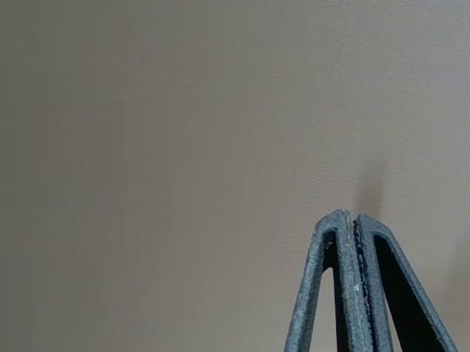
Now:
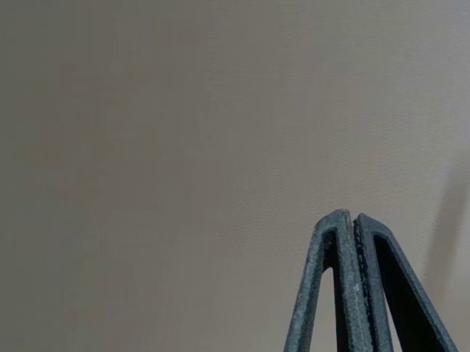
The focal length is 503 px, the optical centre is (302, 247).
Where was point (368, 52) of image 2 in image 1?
[262, 55]
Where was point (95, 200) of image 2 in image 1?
[9, 196]
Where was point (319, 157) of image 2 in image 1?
[226, 157]
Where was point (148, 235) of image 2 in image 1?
[66, 231]
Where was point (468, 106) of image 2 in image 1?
[371, 108]
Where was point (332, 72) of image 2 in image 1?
[229, 74]
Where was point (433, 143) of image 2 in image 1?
[340, 145]
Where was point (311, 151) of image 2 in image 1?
[217, 152]
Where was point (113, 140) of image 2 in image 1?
[19, 138]
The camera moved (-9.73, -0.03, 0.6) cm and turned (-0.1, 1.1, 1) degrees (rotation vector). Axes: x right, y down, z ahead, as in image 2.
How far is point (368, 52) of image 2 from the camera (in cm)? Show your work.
In image 1: (262, 55)
Lens distortion: small
Corrected for the turn = (262, 55) rotated by (0.1, -1.1, -1) degrees = (249, 54)
Disparity in x = 249 − 368 = -119 px
Pixels from centre = 249 − 302 = -53 px
Depth = (focal length × move right − pixels from centre × move ahead) / disparity = (503 × (-9.73) − (-53) × 0.6) / (-119) = (-4894.19 − (-31.8)) / (-119) = -4862.39 / (-119) = 40.9 cm
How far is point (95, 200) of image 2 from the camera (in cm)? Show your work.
In image 1: (9, 196)
Lens distortion: small
Corrected for the turn = (9, 196) rotated by (0.1, -1.1, -1) degrees = (-5, 200)
Disparity in x = -5 − 95 = -100 px
Pixels from centre = -5 − 302 = -307 px
Depth = (focal length × move right − pixels from centre × move ahead) / disparity = (503 × (-9.73) − (-307) × 0.6) / (-100) = (-4894.19 − (-184.2)) / (-100) = -4709.99 / (-100) = 47.1 cm
